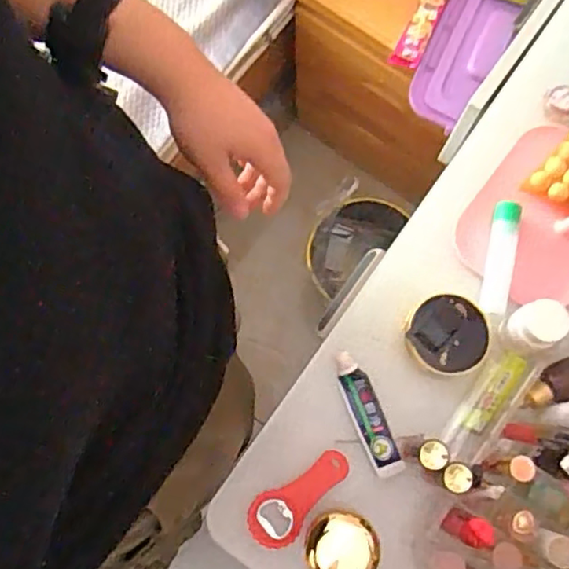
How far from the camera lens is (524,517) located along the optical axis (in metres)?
0.461

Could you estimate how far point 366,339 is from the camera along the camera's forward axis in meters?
0.599

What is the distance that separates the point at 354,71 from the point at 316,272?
0.354 m

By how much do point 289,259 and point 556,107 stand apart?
732 mm

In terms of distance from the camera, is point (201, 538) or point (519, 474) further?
point (201, 538)

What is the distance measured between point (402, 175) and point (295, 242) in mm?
263

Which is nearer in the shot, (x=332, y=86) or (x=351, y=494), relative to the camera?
(x=351, y=494)

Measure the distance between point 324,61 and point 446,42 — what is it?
252 mm

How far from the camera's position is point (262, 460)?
0.549m

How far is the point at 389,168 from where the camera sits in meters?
1.302

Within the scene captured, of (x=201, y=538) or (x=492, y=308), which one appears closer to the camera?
(x=492, y=308)

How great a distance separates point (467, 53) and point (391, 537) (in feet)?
2.349

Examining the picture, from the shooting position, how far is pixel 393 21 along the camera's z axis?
0.936m

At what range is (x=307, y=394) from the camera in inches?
22.08

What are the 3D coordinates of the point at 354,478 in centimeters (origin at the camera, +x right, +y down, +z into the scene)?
(6.1, 17.1, 54.1)

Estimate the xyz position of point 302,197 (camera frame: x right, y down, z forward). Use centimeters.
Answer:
(3.9, -18.2, 128.7)

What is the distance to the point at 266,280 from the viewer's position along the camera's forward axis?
1.312m

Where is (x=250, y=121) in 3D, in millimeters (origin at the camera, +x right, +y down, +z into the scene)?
(-25, -119, 449)

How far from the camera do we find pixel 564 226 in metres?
0.587

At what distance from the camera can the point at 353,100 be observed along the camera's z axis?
45.34 inches

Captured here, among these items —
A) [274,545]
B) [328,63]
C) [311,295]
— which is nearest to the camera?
[274,545]

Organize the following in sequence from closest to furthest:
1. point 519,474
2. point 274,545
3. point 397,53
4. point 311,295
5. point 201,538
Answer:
1. point 519,474
2. point 274,545
3. point 201,538
4. point 397,53
5. point 311,295

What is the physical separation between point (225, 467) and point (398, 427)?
163mm
